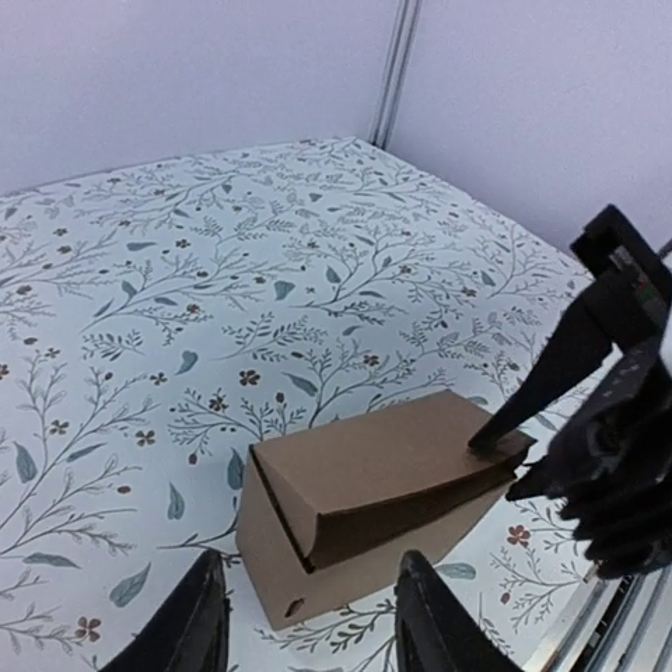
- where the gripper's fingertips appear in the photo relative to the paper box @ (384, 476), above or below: below
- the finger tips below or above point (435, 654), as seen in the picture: above
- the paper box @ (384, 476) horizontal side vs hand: right
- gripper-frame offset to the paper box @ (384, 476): 27 mm right; 37 mm down; 72 mm forward
